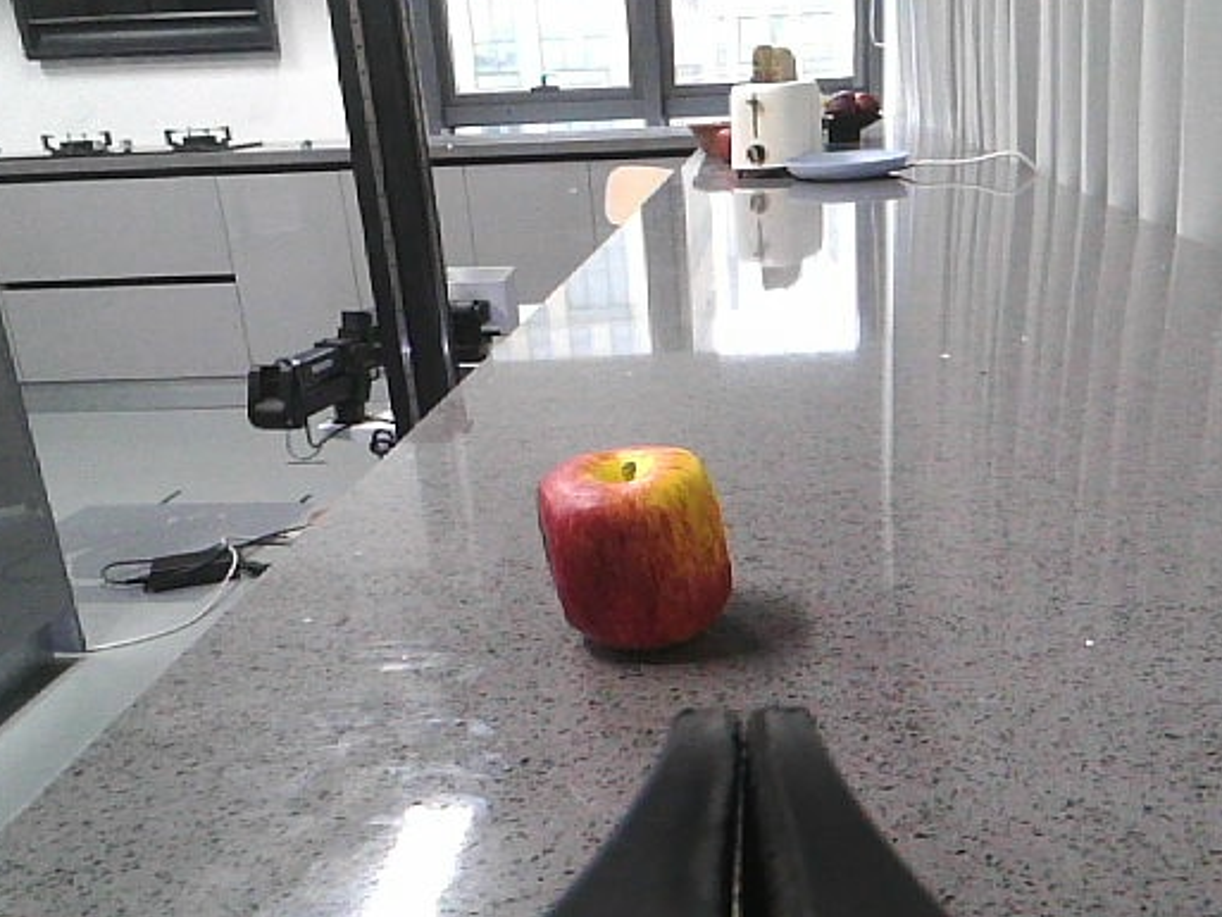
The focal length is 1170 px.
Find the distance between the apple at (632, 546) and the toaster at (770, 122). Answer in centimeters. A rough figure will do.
It comes to 195 cm.

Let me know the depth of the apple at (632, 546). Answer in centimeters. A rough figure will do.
That's 40 cm.

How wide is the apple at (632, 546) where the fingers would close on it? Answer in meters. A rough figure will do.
That'd be about 0.06 m.

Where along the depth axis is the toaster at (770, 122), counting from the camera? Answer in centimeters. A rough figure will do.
Approximately 221 cm.

